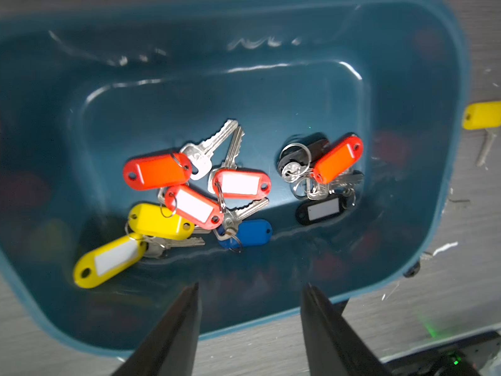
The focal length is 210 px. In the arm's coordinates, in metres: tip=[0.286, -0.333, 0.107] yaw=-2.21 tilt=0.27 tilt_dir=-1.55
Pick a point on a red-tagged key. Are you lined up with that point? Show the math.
Red-tagged key: at (159, 171)
Where the gripper would land: (224, 219)
Offset right in the picture: about -0.045 m
Offset up in the picture: about 0.040 m
Picture right, in the arm's axes = (cos(yaw), sin(yaw)) = (cos(-2.21), sin(-2.21)) = (-0.597, -0.803)
Picture up, in the arm's axes = (-sin(yaw), cos(yaw)) = (0.803, -0.597)
Move = offset right * picture right + offset up * picture up = -0.045 * (-0.597, -0.803) + 0.040 * (0.803, -0.597) = (0.059, 0.012) m
New position = tip + move = (0.286, -0.333) + (0.059, 0.012) = (0.345, -0.321) m
Distance to move = sqrt(0.059^2 + 0.012^2) = 0.060 m
Lined up (within 0.02 m)? 0.060 >= 0.02, so no
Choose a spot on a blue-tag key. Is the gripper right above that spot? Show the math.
Blue-tag key: at (255, 231)
Where the gripper would land: (224, 219)
Offset right in the picture: about 0.026 m
Offset up in the picture: about -0.013 m
Picture right, in the arm's axes = (cos(yaw), sin(yaw)) = (cos(-2.21), sin(-2.21)) = (-0.597, -0.803)
Picture up, in the arm's axes = (-sin(yaw), cos(yaw)) = (0.803, -0.597)
Move = offset right * picture right + offset up * picture up = 0.026 * (-0.597, -0.803) + (-0.013) * (0.803, -0.597) = (-0.026, -0.013) m
New position = tip + move = (0.286, -0.333) + (-0.026, -0.013) = (0.260, -0.346) m
Distance to move = sqrt((-0.026)^2 + (-0.013)^2) = 0.029 m
Lined up (within 0.02 m)? 0.029 >= 0.02, so no
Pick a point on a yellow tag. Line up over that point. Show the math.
Yellow tag: at (102, 263)
Where the gripper would land: (224, 219)
Offset right in the picture: about -0.083 m
Offset up in the picture: about -0.012 m
Picture right, in the arm's axes = (cos(yaw), sin(yaw)) = (cos(-2.21), sin(-2.21)) = (-0.597, -0.803)
Picture up, in the arm's axes = (-sin(yaw), cos(yaw)) = (0.803, -0.597)
Move = offset right * picture right + offset up * picture up = -0.083 * (-0.597, -0.803) + (-0.012) * (0.803, -0.597) = (0.040, 0.074) m
New position = tip + move = (0.286, -0.333) + (0.040, 0.074) = (0.326, -0.259) m
Distance to move = sqrt(0.040^2 + 0.074^2) = 0.084 m
Lined up to begin with (within 0.02 m)? 0.084 >= 0.02, so no
